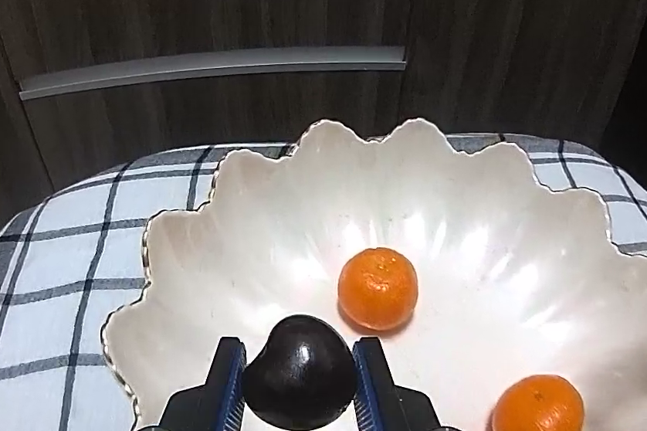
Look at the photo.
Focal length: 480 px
**Question:** Which one is more distant from the lens: the checked cloth or the scalloped white bowl?
**Answer:** The scalloped white bowl.

**Question:** What's the camera's distance to the dark cherry?
**Answer:** That's 105mm.

**Question:** Quick check: width of the dark cherry?
**Answer:** Something like 25mm.

**Question:** Say how far the dark cherry located at [301, 382] is from the scalloped white bowl located at [524, 282].
**Answer:** Best guess: 220mm.

